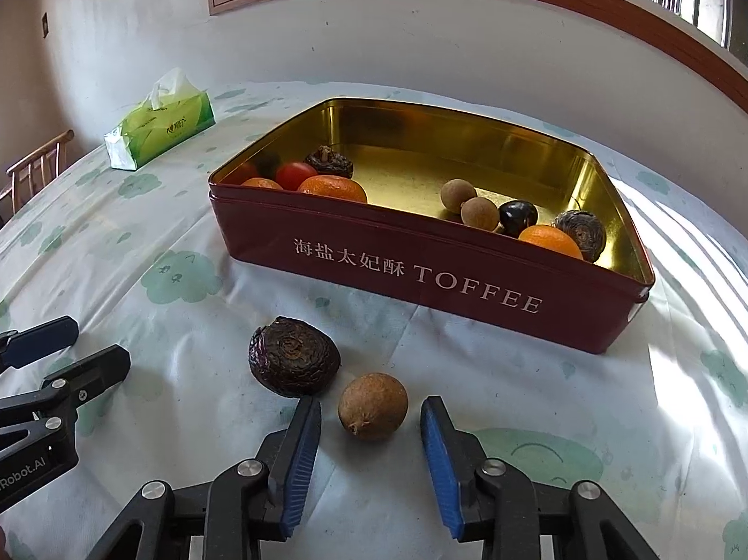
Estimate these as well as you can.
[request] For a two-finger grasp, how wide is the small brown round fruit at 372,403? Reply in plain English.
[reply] I'd say 0.9 in.
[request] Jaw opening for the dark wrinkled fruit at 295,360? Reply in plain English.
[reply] 1.4 in, roughly.
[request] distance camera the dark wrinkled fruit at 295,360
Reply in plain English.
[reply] Depth: 4.8 in.
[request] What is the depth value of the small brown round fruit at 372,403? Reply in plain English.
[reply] Depth: 4.3 in.
